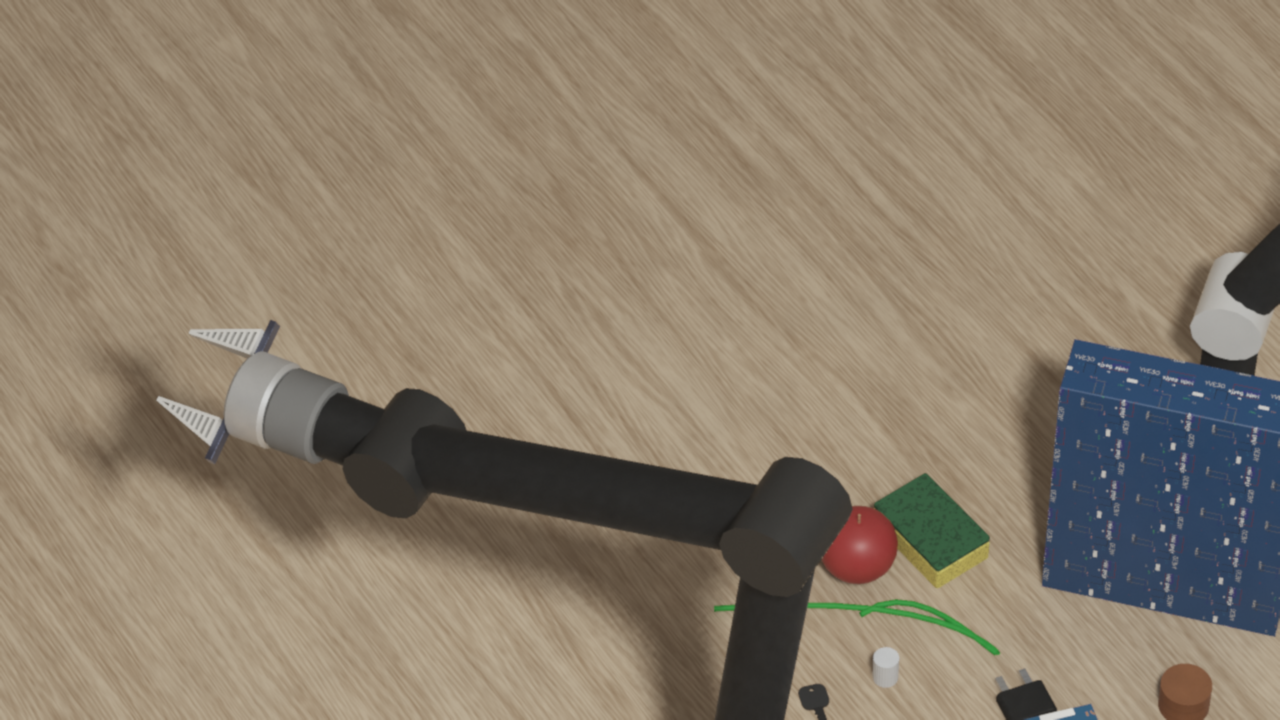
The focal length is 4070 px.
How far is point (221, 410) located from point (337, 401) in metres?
0.528

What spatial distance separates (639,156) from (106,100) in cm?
52.8

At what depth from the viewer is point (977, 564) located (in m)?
3.583

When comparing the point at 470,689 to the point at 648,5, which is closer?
the point at 470,689

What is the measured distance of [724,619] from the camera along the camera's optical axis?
11.653 feet

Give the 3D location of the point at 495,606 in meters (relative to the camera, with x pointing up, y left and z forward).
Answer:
(-0.216, 0.127, 3.566)

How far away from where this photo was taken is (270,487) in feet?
12.000

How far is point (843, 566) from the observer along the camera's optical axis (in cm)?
353.6

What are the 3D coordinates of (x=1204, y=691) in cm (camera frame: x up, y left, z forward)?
(-28.2, -48.0, 345.4)

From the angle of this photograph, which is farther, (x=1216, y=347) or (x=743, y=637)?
(x=1216, y=347)

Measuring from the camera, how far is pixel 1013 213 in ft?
12.650

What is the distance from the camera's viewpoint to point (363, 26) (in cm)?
403.5

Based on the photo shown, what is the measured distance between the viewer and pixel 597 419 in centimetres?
370.1

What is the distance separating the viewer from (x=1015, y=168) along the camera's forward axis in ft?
12.773

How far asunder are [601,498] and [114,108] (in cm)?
108.9

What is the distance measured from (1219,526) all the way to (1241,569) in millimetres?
57

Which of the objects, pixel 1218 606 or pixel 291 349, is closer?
pixel 1218 606
